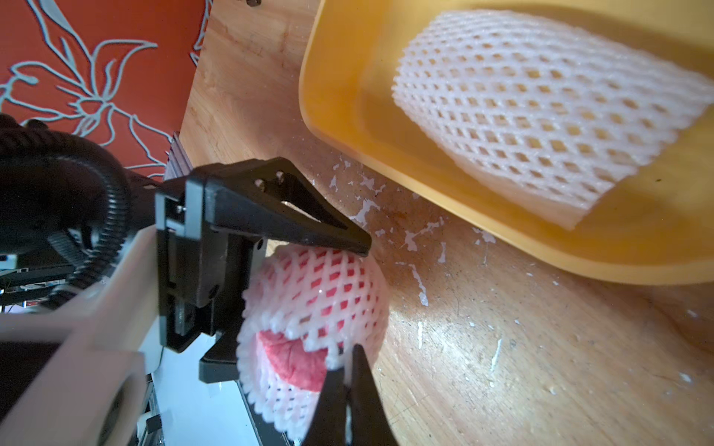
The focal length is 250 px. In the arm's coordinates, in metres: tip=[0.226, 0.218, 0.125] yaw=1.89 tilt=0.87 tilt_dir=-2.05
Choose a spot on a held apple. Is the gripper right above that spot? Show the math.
Held apple: at (294, 363)
Spot straight below the gripper: (449, 308)
Error right in the picture ~ -0.026 m
Error up in the picture ~ -0.005 m
Picture right, in the arm's axes = (cos(yaw), sin(yaw)) = (cos(1.89), sin(1.89)) = (-0.314, 0.949)
Picture up, in the arm's axes = (-sin(yaw), cos(yaw)) = (-0.949, -0.314)
Move = error right * picture right + error up * picture up = -0.026 * (-0.314, 0.949) + (-0.005) * (-0.949, -0.314) = (0.013, -0.023) m
New position = tip + move = (0.226, 0.218) + (0.013, -0.023) = (0.239, 0.195) m
Distance to move = sqrt(0.013**2 + (-0.023)**2) = 0.026 m
Lined up (within 0.02 m)? 0.026 >= 0.02, so no
